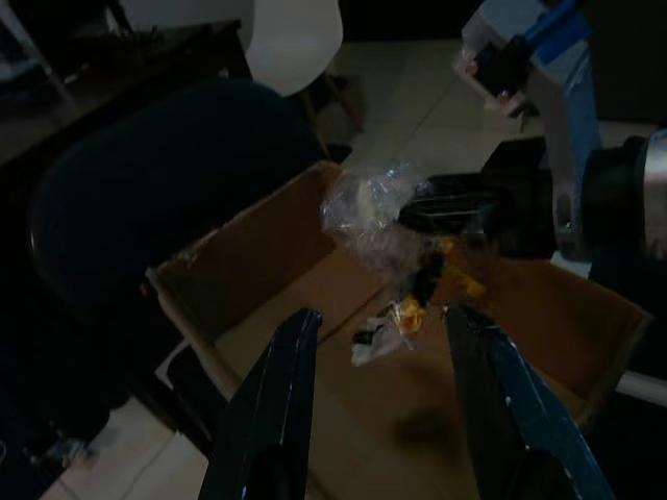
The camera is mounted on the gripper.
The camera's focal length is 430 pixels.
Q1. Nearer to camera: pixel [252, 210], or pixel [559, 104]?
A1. Pixel [559, 104].

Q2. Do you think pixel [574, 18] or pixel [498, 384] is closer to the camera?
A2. Pixel [498, 384].

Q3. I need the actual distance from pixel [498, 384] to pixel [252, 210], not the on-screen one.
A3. About 21.9 inches.

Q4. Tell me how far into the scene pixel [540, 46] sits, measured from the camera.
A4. About 6.3 inches.

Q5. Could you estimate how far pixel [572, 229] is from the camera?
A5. About 8.0 inches.

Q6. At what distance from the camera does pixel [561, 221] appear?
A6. About 8.2 inches.

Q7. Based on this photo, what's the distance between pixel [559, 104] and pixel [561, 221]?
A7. About 2.3 inches.

